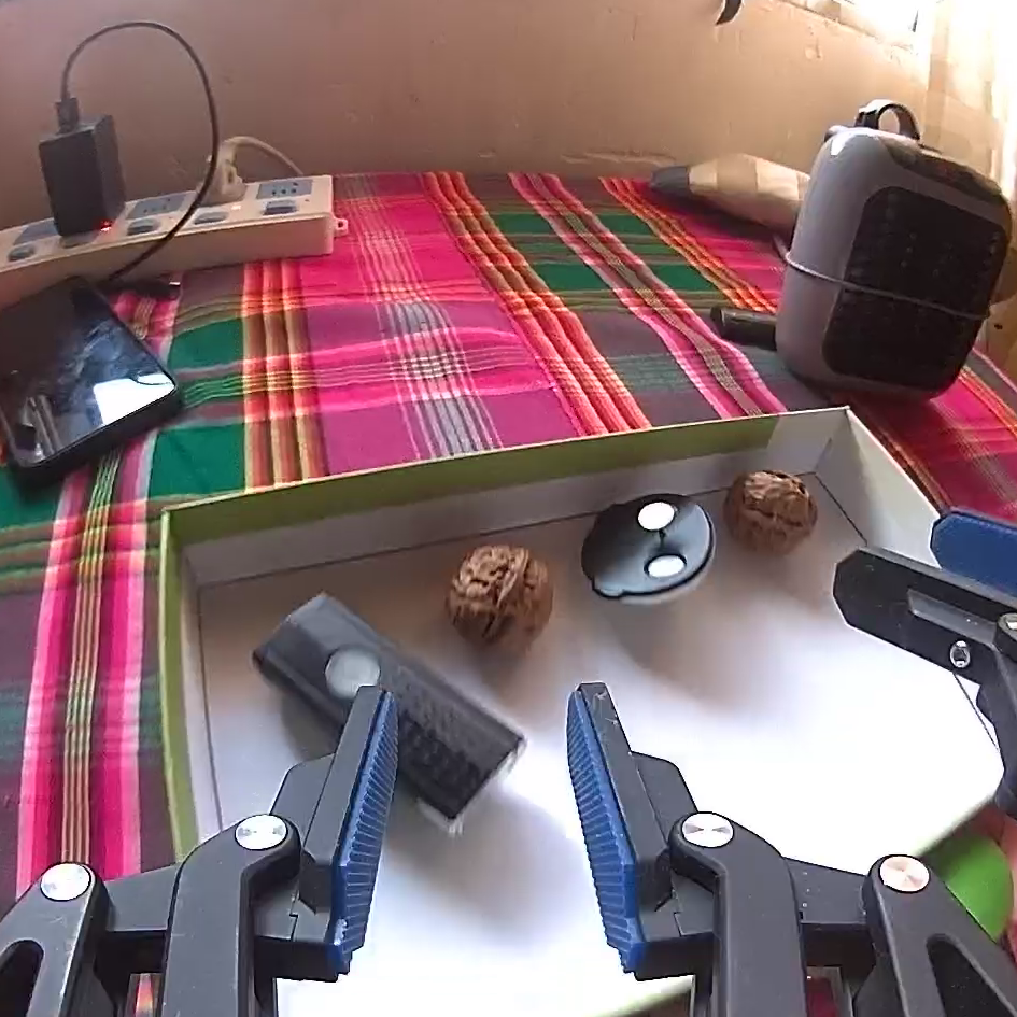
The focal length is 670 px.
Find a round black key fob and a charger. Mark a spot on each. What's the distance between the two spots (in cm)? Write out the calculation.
Round black key fob: at (648, 549), depth ≈ 19.4 cm
Charger: at (84, 177), depth ≈ 29.1 cm
Difference across the image ≈ 34.8 cm
Depth difference = 29.1 − 19.4 = 9.7 cm
Total distance = √(difference across the image² + depth difference²) = √(34.8² + 9.7²) = 36.1 cm
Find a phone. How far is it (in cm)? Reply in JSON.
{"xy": [72, 377], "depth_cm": 24.6}
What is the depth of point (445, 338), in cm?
28.7
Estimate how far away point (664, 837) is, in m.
0.077
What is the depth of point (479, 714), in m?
0.151
